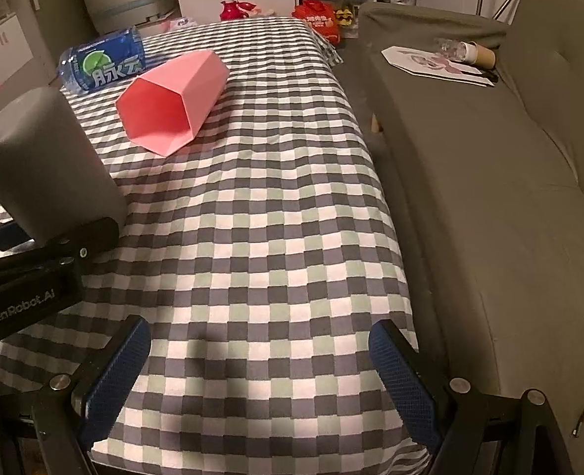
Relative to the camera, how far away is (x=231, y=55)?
0.33m

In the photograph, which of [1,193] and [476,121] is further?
[476,121]

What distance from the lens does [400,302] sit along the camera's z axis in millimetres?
150

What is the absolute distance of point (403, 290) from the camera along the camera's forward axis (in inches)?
6.15

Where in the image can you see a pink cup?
[175,104]

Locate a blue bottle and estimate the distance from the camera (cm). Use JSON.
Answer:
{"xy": [103, 65], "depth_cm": 27.9}

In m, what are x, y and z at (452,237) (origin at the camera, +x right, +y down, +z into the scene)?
(0.259, 0.001, 0.444)

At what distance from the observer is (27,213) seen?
0.378ft

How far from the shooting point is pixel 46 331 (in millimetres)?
135

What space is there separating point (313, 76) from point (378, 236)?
7.75 inches

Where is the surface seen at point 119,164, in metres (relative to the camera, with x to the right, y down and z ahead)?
(-0.141, -0.060, 0.217)

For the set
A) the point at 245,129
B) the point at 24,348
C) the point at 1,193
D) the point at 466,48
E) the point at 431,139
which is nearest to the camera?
the point at 1,193

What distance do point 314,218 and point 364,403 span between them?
10.5 cm

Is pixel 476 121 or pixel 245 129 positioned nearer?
pixel 245 129

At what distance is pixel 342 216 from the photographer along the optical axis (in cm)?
17.6

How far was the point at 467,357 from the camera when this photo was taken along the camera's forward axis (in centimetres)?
36.7

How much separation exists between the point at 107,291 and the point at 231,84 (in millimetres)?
228

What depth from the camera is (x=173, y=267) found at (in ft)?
0.53

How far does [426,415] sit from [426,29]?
3.575 ft
